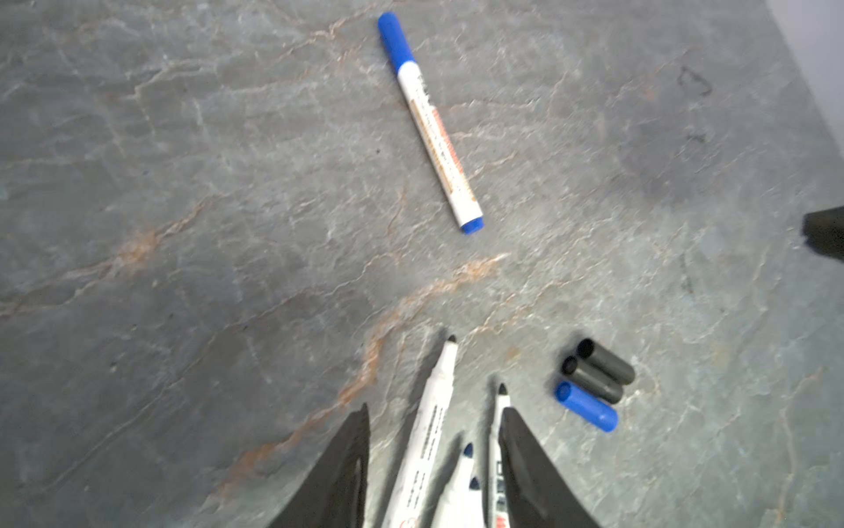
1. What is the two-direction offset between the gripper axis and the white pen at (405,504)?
left by 9 mm and down by 60 mm
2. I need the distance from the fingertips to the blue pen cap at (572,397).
111 mm
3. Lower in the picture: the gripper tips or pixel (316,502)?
pixel (316,502)
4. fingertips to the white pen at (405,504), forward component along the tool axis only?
10 mm
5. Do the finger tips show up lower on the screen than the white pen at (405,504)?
no
